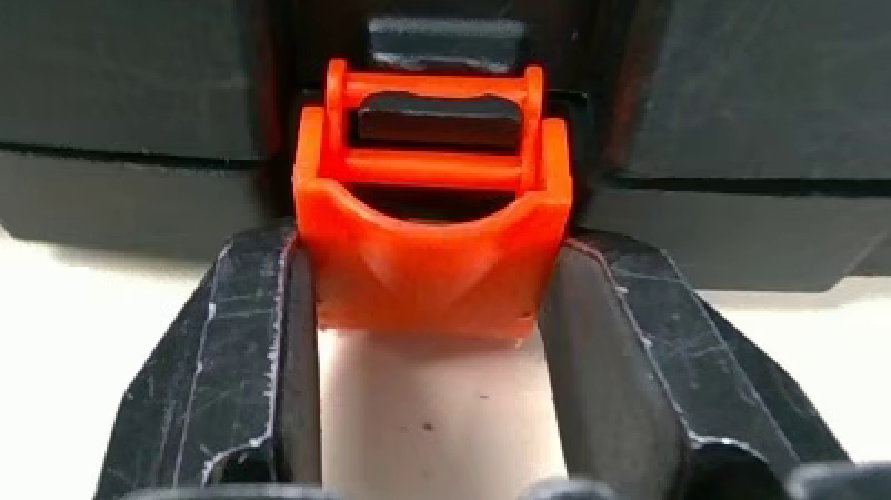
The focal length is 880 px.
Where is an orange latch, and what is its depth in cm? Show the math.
Location: (389, 274)
Edges: (293, 194), (571, 204)
Apparent span = √((571 − 293)² + (204 − 194)²) = 278 px
Physical span ≈ 2.8 cm
Depth = focal length × physical span ÷ apparent span = 880 × 2.8 ÷ 278 = 8.9 cm
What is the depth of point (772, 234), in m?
0.10
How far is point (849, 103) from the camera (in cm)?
8.2
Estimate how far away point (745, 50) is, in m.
0.08
